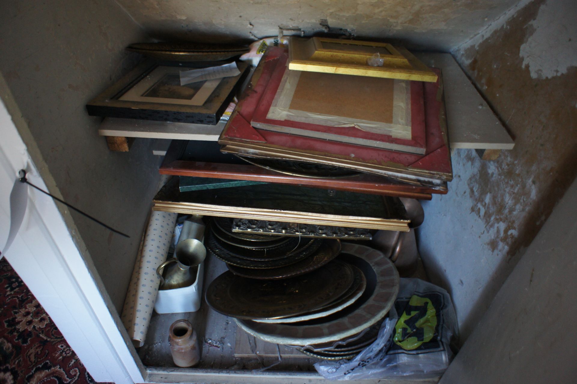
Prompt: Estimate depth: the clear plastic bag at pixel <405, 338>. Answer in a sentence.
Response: Along the camera's viewing axis, the clear plastic bag at pixel <405, 338> is 876 mm out.

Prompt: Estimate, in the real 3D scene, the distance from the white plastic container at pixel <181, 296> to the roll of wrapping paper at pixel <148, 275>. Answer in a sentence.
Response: The white plastic container at pixel <181, 296> and the roll of wrapping paper at pixel <148, 275> are 98 mm apart.

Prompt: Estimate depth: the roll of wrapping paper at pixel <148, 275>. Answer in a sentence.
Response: The depth at the roll of wrapping paper at pixel <148, 275> is 909 mm.

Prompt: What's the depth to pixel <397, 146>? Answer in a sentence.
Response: Relative to the camera, pixel <397, 146> sits at a depth of 659 mm.

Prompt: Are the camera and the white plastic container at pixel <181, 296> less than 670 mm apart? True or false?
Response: false

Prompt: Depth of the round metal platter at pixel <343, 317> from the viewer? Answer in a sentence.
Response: The range from the camera to the round metal platter at pixel <343, 317> is 843 mm.

